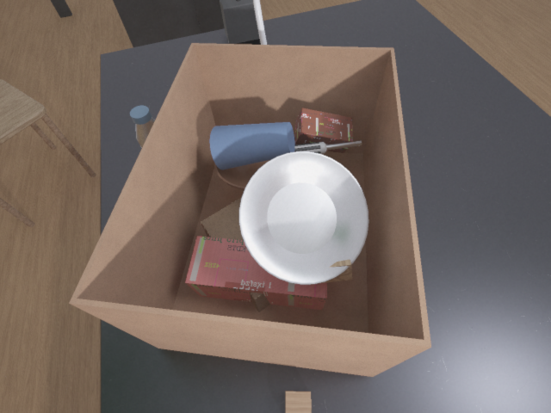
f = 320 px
> How far away from the viewer does point (262, 157) sit?
18.0 inches
> the depth at the cup at pixel (250, 143)?
17.6 inches
> Is the box at pixel (323, 128) at less than 9.7 inches from the camera? Write 1 for yes and 0 for no.
0
> Point (363, 91) is further than the plate at pixel (303, 218) by how much?
4.9 inches
> Can you tell how far point (260, 280) is from the camera?
16.8 inches
> So how far away from us is point (105, 267) in this picture?
12.5 inches
> Work out how far the plate at pixel (303, 218) is from the box at pixel (323, 128).
6.7 inches
